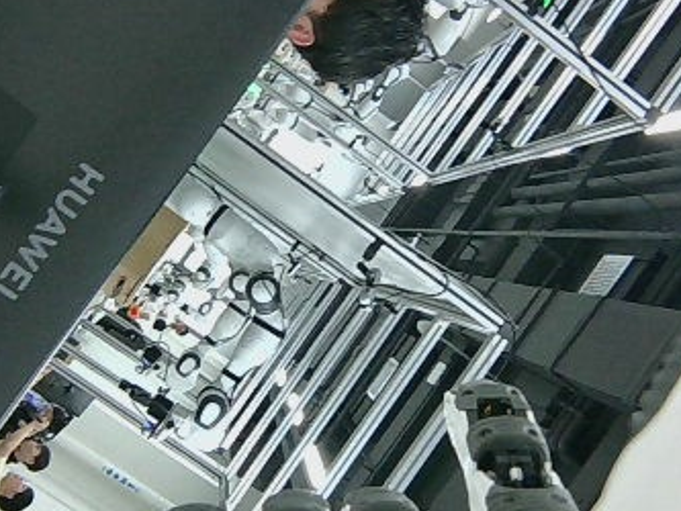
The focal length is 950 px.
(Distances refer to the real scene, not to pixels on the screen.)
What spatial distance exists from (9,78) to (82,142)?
0.065m

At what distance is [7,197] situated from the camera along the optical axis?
631 millimetres

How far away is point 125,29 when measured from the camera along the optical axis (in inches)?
25.43

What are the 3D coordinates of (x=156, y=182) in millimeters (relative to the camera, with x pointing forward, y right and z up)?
(642, -125, 49)

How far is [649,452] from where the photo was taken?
3.27 inches

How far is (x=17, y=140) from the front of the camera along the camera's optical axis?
2.084 feet

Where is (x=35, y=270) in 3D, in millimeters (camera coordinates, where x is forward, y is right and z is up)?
(632, -205, -10)

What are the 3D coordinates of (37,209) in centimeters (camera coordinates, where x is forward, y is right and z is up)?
(63.4, -20.3, 3.1)

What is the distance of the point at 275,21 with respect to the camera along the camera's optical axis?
65.6 centimetres

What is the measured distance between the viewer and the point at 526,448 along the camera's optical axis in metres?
0.193

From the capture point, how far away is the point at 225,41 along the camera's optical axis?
2.139 feet

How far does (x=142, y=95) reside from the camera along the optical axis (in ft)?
2.113

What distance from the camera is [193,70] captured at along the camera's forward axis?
0.649 metres
